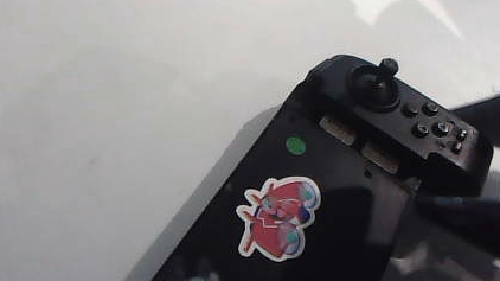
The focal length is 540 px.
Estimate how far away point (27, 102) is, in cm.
27.9
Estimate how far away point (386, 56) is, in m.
0.376
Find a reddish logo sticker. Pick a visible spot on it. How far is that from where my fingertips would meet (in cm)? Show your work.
Where the fingertips would meet: pixel (187, 279), depth ≈ 9.5 cm
Reddish logo sticker: pixel (279, 214), depth ≈ 24.7 cm
Forward = object depth − fingertip depth = 24.7 − 9.5 = 15.2 cm
Right of the fingertips ≈ 2.7 cm
Down from the fingertips ≈ 3.1 cm
Straight-line distance = √(forward² + right² + down²) = √(15.2² + 2.7² + 3.1²) = 15.7 cm
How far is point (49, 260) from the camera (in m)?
0.236
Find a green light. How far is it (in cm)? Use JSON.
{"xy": [296, 146], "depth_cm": 27.3}
